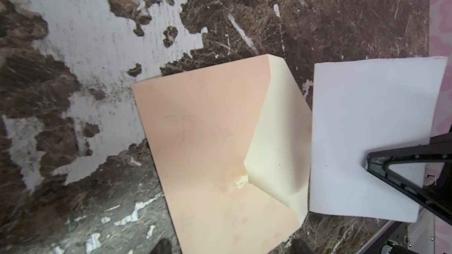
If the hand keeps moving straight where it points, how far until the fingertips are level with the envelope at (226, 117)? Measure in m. 0.101
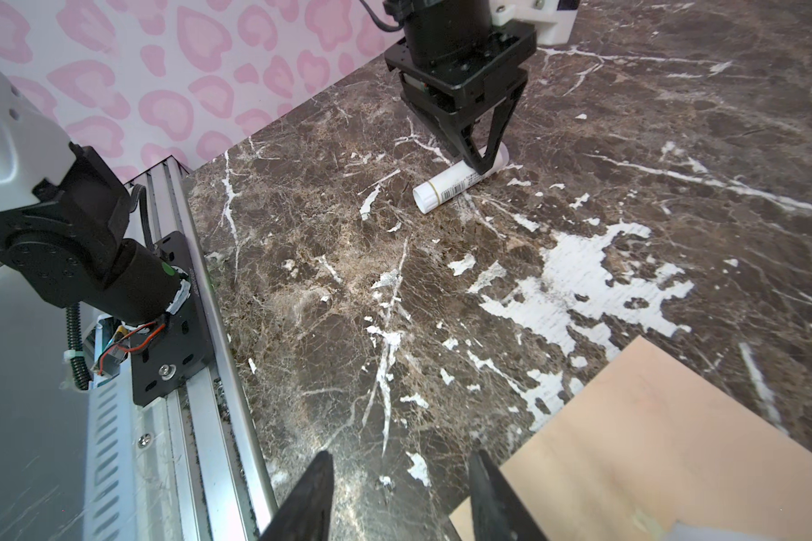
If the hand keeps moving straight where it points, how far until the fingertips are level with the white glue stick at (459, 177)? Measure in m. 0.231
